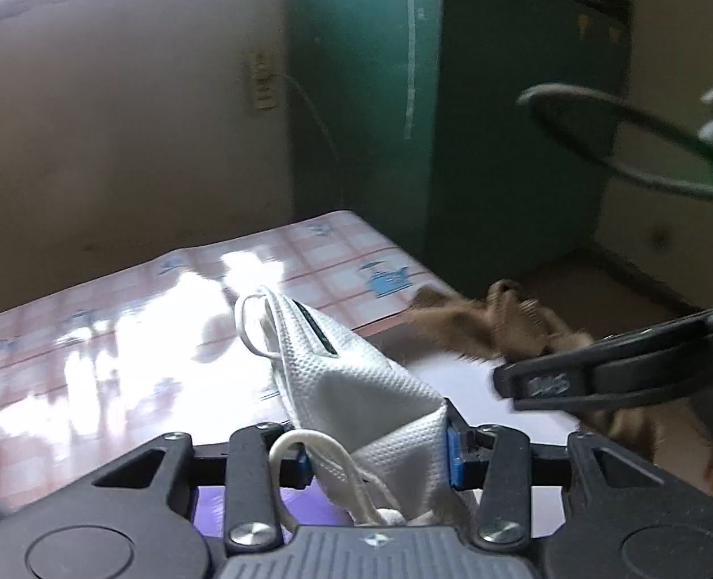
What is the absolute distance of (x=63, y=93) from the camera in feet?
2.48

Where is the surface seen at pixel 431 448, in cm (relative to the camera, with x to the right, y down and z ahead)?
(2.1, 4.5, 11.3)

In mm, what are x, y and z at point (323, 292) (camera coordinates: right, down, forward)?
(-37, 4, 478)

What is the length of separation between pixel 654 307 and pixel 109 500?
151.9 cm

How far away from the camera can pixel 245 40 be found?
96.5 cm

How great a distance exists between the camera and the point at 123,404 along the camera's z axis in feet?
1.11

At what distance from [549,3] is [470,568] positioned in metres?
0.98

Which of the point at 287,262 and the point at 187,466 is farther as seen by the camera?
the point at 287,262

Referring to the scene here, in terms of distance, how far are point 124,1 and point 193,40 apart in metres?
0.23

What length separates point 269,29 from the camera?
38.74 inches

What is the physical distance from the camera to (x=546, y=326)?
0.20 m

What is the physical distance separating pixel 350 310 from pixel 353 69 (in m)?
0.62

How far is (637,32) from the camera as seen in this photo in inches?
34.66

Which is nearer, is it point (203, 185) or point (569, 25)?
point (569, 25)

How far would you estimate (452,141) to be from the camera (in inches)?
28.83

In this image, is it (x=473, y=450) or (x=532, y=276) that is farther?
(x=532, y=276)

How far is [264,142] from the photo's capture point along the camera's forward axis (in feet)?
3.77

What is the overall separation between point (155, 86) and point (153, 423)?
2.984 feet

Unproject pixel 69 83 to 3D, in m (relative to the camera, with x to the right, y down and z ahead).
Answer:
(-0.694, -0.502, 0.754)

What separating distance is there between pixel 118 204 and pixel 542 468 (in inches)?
45.17

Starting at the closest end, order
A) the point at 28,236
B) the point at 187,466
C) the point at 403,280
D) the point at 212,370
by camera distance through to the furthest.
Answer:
1. the point at 187,466
2. the point at 212,370
3. the point at 403,280
4. the point at 28,236

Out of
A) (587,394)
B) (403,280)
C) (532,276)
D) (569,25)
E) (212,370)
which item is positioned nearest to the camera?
(587,394)

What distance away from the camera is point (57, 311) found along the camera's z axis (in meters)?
0.44
